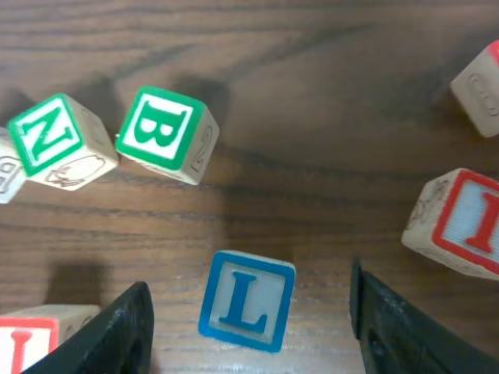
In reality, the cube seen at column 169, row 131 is 3.9 cm wide.
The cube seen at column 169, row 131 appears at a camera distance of 13.4 cm.
